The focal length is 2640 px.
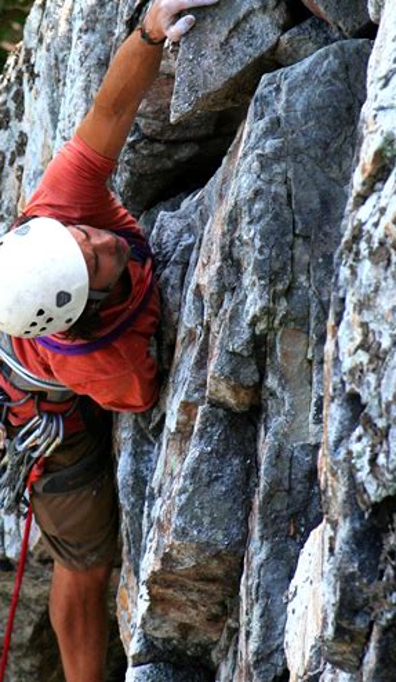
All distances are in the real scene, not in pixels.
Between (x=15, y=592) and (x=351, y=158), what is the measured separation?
464 cm

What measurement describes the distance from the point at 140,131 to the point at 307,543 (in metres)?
3.27

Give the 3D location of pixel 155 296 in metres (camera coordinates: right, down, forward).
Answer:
(-0.18, -0.18, 10.88)

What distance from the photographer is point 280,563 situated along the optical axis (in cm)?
916

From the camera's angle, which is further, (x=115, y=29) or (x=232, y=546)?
(x=115, y=29)

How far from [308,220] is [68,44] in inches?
151

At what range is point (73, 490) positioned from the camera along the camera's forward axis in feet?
40.8

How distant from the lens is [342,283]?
285 inches

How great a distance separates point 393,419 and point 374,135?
797 mm

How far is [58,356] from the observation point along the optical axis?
10713mm

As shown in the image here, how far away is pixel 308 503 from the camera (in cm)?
911

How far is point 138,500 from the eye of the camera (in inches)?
458

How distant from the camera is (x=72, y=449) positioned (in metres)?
12.3

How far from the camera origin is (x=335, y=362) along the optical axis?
23.8 ft

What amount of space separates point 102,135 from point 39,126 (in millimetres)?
3008

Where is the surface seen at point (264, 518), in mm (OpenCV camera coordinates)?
(232, 621, 9252)

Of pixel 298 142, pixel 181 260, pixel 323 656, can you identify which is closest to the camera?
pixel 323 656

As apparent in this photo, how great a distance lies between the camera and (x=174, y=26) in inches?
390

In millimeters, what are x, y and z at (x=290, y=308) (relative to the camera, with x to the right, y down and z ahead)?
(314, -110, 8973)

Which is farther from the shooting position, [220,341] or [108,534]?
[108,534]

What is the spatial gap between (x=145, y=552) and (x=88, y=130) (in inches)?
66.1

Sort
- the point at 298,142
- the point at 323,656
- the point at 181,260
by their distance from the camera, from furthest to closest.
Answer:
the point at 181,260, the point at 298,142, the point at 323,656

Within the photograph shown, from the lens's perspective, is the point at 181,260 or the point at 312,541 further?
the point at 181,260
